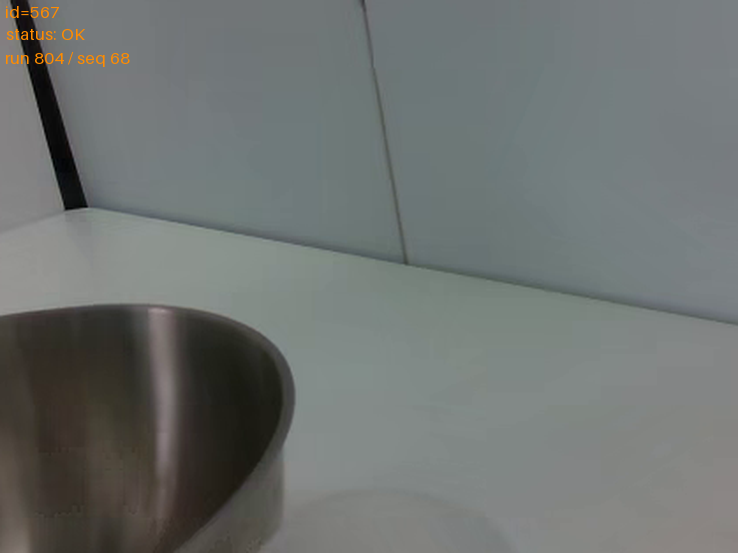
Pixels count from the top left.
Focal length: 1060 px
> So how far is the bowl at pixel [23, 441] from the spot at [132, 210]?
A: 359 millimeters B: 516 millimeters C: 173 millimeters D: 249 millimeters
B
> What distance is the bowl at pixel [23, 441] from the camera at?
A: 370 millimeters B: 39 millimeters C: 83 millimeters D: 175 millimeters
A
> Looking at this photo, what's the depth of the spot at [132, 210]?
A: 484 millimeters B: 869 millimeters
B
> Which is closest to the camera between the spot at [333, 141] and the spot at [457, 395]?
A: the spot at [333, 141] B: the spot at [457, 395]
B
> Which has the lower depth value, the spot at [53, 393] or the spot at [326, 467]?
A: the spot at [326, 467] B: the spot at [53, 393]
B
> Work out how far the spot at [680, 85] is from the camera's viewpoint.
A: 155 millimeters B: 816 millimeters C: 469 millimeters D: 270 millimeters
C
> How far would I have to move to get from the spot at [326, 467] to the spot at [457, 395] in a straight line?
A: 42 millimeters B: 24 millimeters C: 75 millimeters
C
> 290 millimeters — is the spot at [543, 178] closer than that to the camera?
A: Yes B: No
B
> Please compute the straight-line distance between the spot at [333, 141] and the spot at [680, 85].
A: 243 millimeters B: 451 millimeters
A
